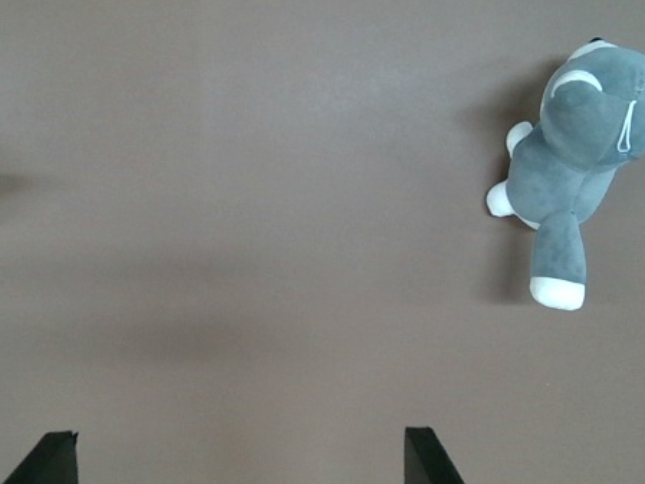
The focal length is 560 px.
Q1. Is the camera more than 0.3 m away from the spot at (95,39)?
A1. yes

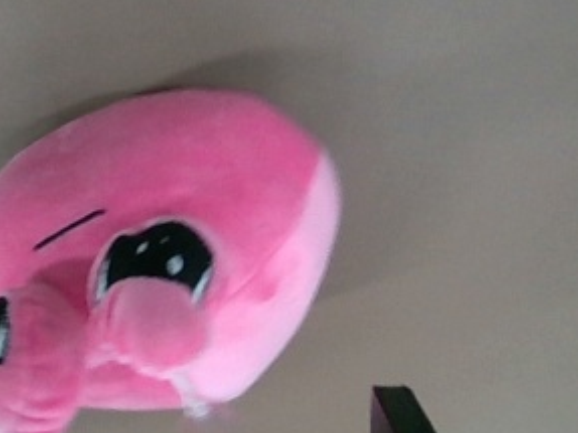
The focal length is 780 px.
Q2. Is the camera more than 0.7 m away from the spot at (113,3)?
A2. no

